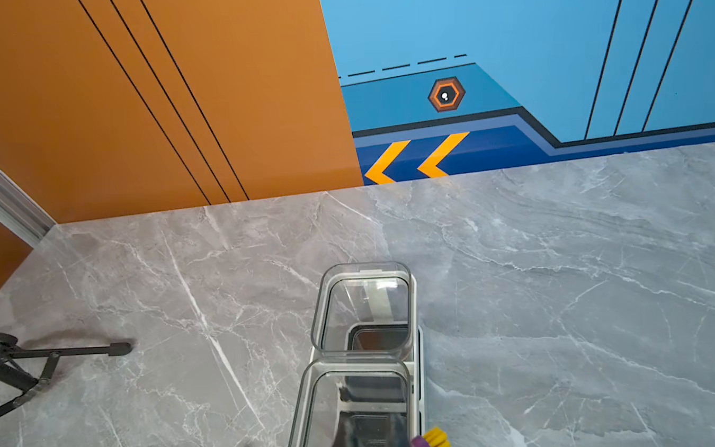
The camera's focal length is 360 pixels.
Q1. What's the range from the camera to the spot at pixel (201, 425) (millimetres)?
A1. approximately 358 millimetres

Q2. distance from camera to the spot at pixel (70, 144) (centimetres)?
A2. approximately 56.7 centimetres

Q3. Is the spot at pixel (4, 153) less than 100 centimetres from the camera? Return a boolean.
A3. true

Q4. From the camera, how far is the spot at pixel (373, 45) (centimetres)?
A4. approximately 43.2 centimetres

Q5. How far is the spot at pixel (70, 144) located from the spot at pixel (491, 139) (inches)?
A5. approximately 25.0 inches

